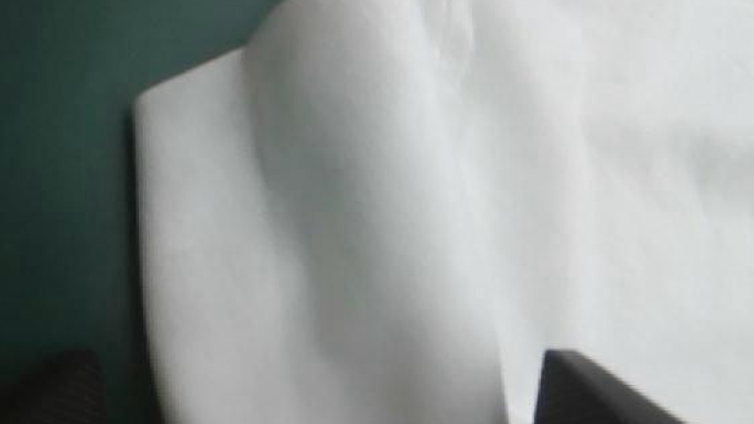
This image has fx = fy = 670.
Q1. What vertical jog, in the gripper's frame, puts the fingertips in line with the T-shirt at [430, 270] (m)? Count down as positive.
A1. -0.023

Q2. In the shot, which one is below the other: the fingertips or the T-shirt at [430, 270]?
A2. the fingertips

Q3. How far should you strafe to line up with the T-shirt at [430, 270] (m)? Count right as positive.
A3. +0.018

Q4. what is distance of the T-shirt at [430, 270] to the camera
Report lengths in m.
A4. 0.115

